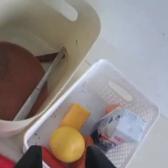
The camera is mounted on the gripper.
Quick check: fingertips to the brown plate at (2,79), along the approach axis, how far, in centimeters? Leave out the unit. 28.1
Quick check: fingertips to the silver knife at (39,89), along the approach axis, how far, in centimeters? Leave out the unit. 28.6
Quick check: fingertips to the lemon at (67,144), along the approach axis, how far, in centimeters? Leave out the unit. 20.4
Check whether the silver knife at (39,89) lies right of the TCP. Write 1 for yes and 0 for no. 0
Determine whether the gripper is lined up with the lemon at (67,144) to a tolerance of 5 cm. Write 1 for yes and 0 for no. 0
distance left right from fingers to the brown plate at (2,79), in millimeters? left by 104
